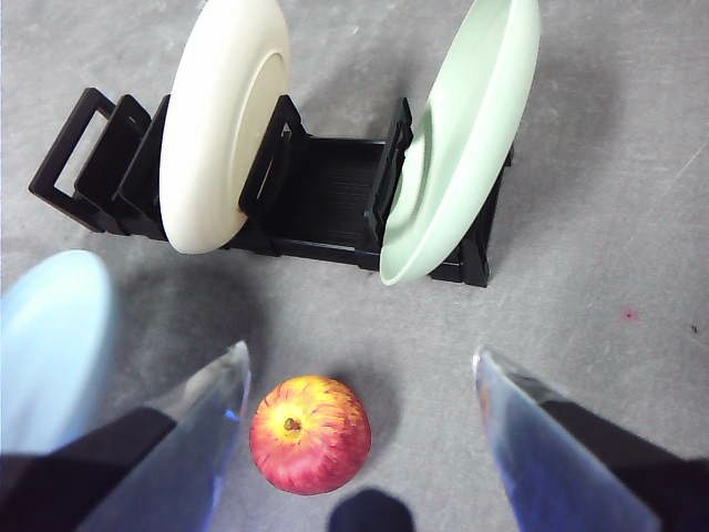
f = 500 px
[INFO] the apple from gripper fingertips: 17.9 cm
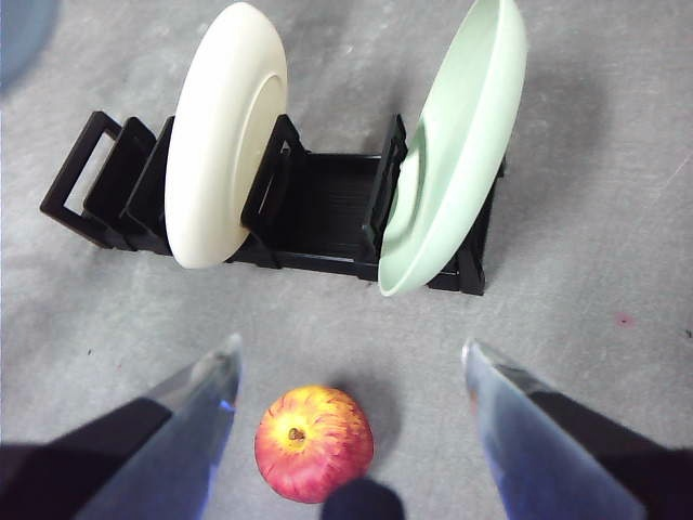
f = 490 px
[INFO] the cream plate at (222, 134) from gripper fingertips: 20.6 cm
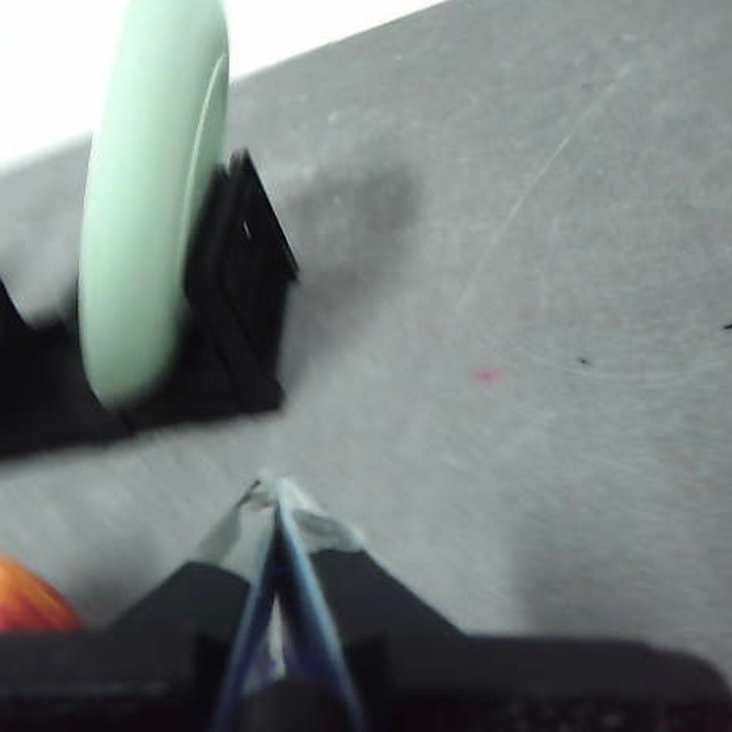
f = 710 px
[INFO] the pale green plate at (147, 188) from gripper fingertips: 14.2 cm
